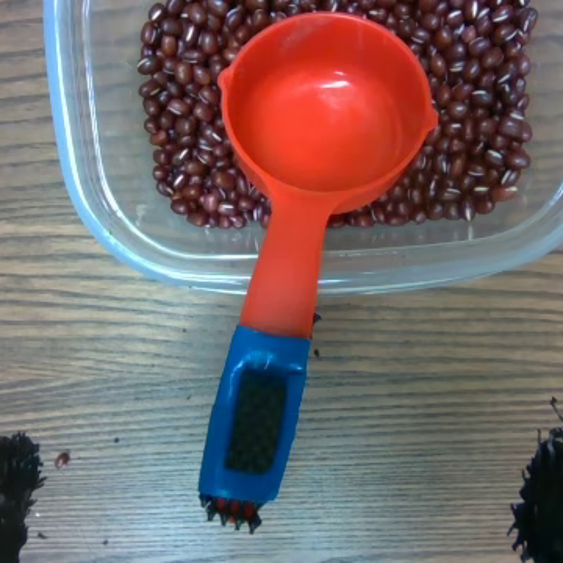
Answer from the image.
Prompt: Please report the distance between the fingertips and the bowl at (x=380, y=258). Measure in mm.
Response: 77mm

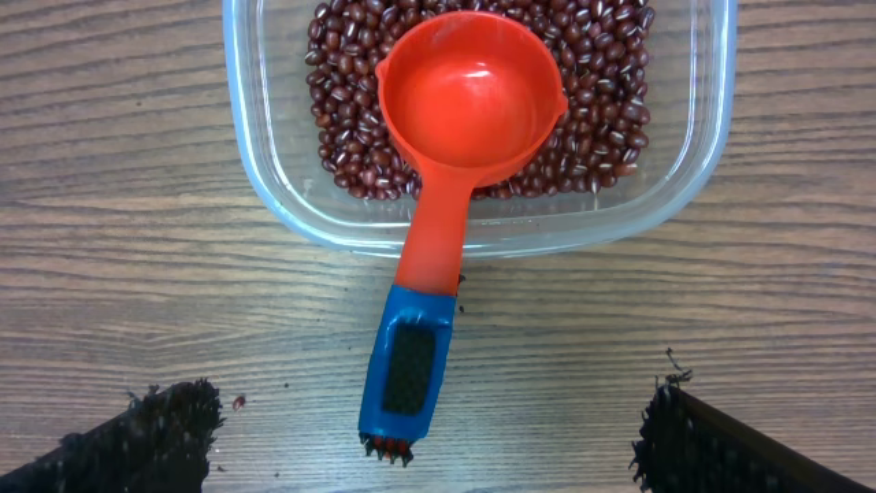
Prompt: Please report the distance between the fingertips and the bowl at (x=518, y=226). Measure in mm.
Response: 76mm

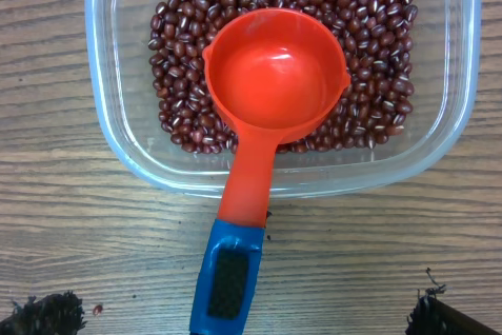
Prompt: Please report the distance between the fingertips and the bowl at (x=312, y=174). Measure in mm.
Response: 77mm

